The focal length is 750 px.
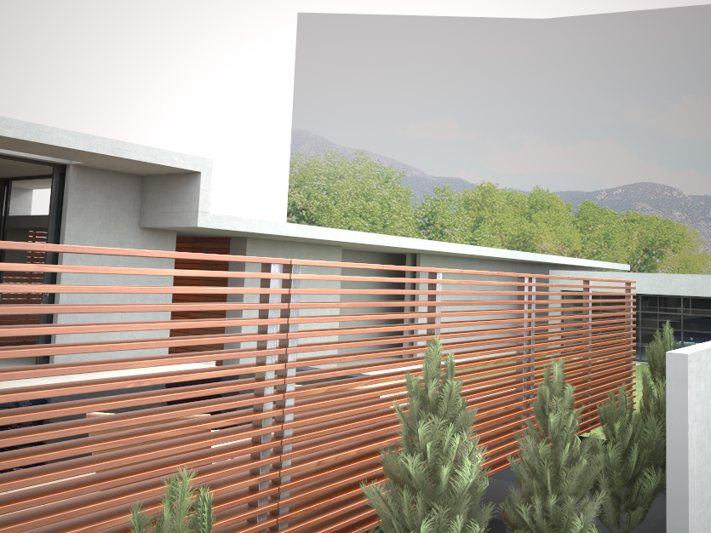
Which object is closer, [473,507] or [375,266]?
[473,507]

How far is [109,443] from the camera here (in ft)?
11.4

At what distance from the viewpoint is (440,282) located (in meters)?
5.88

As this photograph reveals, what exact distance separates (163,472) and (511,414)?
405 centimetres

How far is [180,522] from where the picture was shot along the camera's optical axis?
2.85 metres

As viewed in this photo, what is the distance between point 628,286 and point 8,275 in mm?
13309

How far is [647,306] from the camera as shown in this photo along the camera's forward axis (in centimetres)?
2361

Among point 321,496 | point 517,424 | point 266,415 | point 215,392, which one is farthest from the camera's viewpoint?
point 517,424

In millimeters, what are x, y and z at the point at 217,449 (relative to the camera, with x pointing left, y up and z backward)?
(730, -966, -4131)

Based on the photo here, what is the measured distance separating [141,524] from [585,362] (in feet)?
22.0

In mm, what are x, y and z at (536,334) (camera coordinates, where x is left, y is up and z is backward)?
(-1832, -682, -7689)

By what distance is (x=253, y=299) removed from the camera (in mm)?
15876

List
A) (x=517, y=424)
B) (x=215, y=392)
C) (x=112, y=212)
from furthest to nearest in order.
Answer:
1. (x=112, y=212)
2. (x=517, y=424)
3. (x=215, y=392)

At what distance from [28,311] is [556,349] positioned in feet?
19.7

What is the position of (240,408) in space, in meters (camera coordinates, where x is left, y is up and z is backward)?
(1.40, -1.71, -9.44)

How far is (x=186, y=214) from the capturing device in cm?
1272

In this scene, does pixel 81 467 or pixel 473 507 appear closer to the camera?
pixel 81 467

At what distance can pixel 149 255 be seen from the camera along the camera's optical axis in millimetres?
3590

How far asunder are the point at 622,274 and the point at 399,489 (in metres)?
21.5

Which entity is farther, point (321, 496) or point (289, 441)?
point (321, 496)

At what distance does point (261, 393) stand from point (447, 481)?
44.4 inches

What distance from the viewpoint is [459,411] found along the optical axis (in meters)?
4.32

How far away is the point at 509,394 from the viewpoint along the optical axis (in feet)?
23.1
